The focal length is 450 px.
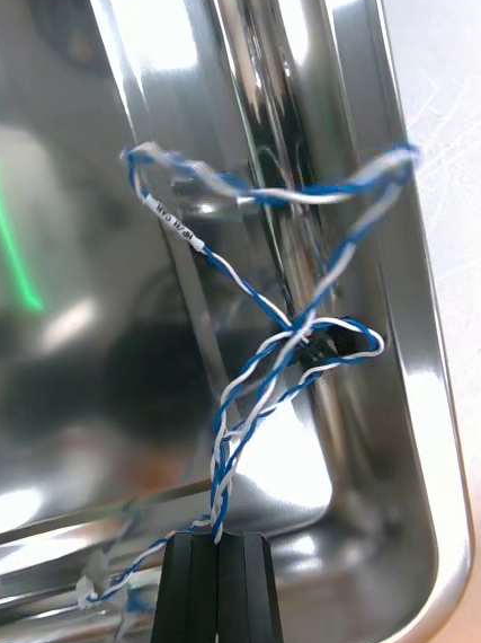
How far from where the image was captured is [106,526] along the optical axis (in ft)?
0.474

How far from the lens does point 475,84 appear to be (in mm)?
123

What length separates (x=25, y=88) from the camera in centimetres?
11.5

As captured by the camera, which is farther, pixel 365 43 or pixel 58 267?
pixel 58 267

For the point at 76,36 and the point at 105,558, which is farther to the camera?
the point at 105,558

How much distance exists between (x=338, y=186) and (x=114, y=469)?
107 mm

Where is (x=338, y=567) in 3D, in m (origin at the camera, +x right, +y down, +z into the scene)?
(0.031, 0.078, 0.140)

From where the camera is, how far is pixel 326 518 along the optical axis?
0.484 ft

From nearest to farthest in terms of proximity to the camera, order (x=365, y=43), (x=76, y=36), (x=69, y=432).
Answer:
(x=365, y=43), (x=76, y=36), (x=69, y=432)

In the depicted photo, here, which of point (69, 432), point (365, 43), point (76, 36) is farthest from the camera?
point (69, 432)

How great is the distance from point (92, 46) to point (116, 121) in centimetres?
1.9

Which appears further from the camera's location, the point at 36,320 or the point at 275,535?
the point at 275,535

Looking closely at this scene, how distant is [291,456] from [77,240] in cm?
9.3

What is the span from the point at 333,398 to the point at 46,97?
117 millimetres

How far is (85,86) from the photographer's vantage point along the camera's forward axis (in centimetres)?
11.6

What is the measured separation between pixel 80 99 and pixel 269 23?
52mm

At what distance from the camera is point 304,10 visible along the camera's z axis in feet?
0.316

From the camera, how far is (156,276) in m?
0.128

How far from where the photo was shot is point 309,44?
9.9 cm

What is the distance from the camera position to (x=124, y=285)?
0.420 feet

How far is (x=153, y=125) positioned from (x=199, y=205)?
24mm

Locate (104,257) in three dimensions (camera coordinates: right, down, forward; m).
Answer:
(-0.039, -0.018, 0.126)

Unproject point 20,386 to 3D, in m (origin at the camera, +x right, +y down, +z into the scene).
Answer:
(-0.067, 0.020, 0.132)
